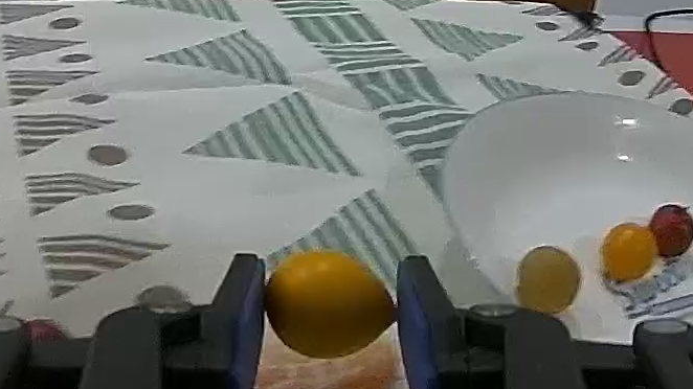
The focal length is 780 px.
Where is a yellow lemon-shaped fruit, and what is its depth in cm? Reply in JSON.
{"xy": [328, 304], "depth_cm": 13.2}
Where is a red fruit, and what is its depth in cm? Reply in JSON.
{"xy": [670, 224], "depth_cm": 32.7}
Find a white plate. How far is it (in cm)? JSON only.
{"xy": [542, 167], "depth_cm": 35.8}
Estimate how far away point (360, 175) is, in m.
0.359
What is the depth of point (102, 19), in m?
0.456
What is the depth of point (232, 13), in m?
0.497
